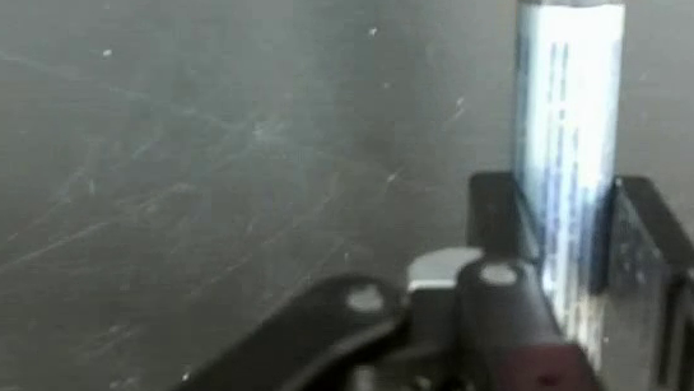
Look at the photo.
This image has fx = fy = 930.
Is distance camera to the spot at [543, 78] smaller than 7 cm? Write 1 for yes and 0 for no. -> 0
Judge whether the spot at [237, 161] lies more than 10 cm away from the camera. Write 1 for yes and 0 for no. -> 1
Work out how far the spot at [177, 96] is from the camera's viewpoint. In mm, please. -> 235
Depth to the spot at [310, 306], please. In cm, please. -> 12.1
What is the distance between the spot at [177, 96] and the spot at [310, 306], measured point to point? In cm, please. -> 12.7
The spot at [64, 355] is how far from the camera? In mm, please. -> 254
